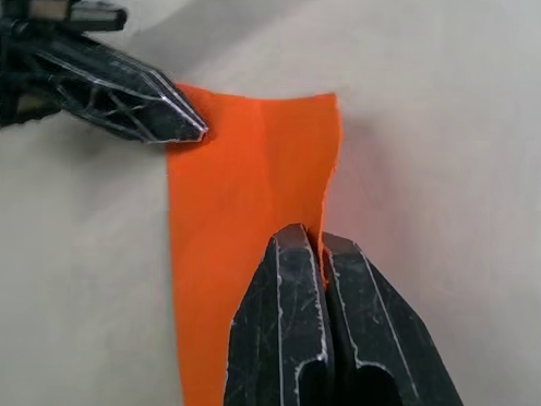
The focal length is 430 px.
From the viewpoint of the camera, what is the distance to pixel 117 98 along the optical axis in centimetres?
15.3

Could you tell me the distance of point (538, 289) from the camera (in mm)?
97

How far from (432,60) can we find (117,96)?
0.358 ft

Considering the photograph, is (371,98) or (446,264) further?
(371,98)

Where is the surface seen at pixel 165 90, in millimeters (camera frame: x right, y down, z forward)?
(-37, -40, 152)

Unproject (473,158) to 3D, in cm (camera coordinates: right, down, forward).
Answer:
(5.6, -1.2, 11.5)

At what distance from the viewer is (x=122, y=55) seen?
156 mm

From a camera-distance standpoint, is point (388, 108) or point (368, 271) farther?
point (388, 108)

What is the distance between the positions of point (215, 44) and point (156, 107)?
0.154 feet

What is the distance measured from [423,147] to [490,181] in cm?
2.1

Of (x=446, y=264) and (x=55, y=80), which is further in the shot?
(x=55, y=80)

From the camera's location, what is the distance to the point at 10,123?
6.60 inches

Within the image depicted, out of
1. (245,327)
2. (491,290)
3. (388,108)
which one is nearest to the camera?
(245,327)

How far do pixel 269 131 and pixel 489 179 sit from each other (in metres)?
0.065

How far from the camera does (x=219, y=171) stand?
0.144m

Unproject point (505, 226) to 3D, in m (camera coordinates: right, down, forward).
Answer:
(0.059, 0.006, 0.105)

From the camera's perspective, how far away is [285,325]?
0.063 metres

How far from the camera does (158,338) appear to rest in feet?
0.427

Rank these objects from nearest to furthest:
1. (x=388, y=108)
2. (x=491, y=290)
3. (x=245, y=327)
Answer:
(x=245, y=327), (x=491, y=290), (x=388, y=108)

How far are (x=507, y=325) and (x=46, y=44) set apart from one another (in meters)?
0.169

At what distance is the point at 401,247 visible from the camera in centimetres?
11.0

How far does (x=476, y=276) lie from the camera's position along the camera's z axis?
102mm
